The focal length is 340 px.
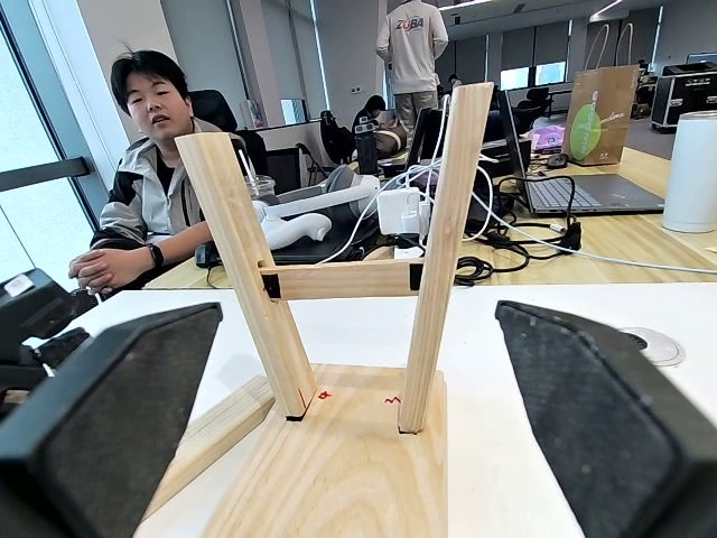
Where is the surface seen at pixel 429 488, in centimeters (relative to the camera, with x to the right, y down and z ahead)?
(4.3, 11.7, 20.3)

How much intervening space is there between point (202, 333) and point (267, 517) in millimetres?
168

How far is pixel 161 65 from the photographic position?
91.5 centimetres

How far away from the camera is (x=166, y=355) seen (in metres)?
0.07

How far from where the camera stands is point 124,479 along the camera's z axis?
0.06 meters

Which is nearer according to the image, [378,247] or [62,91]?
[378,247]

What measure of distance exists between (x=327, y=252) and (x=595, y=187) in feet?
2.15

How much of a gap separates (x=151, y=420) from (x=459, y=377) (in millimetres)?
286

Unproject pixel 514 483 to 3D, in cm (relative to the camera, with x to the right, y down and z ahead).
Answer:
(10.3, 12.6, 22.3)

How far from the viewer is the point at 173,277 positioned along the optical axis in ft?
2.18

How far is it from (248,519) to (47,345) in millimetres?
171

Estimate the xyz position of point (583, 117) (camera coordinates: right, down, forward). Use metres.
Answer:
(0.691, -0.532, 1.041)

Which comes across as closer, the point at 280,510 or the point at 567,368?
the point at 567,368

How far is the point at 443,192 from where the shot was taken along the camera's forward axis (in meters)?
0.18

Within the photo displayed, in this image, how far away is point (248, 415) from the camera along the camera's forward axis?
280 mm

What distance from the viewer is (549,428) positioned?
0.07m

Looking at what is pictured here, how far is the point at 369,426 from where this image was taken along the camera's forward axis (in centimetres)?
24.8

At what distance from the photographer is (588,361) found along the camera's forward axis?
63 mm

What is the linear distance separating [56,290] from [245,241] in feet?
0.43

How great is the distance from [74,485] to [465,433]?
0.26m

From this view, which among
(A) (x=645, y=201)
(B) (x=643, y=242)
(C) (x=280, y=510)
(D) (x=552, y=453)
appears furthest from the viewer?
(A) (x=645, y=201)

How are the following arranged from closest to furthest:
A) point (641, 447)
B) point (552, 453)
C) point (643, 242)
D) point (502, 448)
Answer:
point (641, 447) → point (552, 453) → point (502, 448) → point (643, 242)

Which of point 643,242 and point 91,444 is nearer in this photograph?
point 91,444
